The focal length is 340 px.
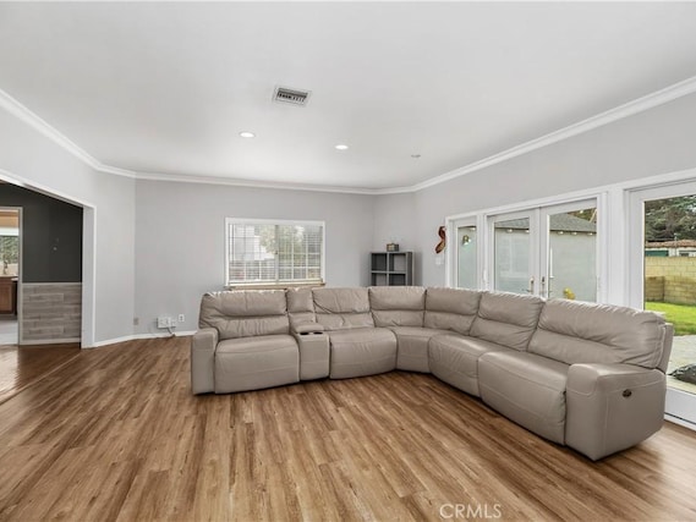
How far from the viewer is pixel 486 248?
4.80m

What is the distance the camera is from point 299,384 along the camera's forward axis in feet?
11.9

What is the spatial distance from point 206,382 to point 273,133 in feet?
8.65

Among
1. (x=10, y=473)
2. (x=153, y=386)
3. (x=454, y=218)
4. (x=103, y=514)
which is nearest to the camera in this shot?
(x=103, y=514)

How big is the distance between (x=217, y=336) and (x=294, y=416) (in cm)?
122

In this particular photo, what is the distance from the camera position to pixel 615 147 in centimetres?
314

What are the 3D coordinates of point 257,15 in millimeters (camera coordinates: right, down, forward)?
(-505, -1372, 1920)

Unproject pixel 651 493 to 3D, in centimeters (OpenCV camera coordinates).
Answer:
(171, 131, 191)

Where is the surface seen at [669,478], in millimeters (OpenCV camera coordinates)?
(1940, 1313, 2041)

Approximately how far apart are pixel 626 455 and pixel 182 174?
629 cm

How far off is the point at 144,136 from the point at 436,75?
320 cm

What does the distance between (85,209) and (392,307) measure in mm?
4495

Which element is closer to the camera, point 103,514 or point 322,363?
point 103,514

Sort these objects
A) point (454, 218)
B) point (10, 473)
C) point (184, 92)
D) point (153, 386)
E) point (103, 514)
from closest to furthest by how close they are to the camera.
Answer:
point (103, 514) < point (10, 473) < point (184, 92) < point (153, 386) < point (454, 218)

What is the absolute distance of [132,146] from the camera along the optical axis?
4210mm

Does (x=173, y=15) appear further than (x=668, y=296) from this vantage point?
No

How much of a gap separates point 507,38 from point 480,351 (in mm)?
2535

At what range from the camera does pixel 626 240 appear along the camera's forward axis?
10.2ft

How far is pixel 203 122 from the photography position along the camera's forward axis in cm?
346

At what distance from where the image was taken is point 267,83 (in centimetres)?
268

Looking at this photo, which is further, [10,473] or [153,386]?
[153,386]

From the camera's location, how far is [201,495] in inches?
75.2

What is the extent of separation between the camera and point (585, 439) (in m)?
2.22
